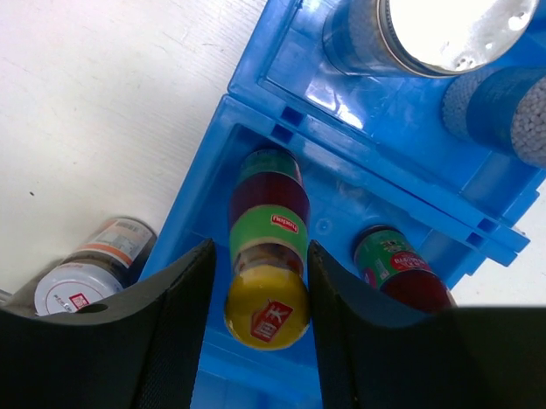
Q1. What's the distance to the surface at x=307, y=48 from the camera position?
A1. 268 millimetres.

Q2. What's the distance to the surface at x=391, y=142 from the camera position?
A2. 295 millimetres.

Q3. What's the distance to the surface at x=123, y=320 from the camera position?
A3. 65 millimetres.

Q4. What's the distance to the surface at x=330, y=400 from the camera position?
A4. 91 millimetres.

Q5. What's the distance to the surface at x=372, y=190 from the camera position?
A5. 196 millimetres.

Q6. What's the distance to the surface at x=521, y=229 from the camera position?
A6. 329 millimetres.

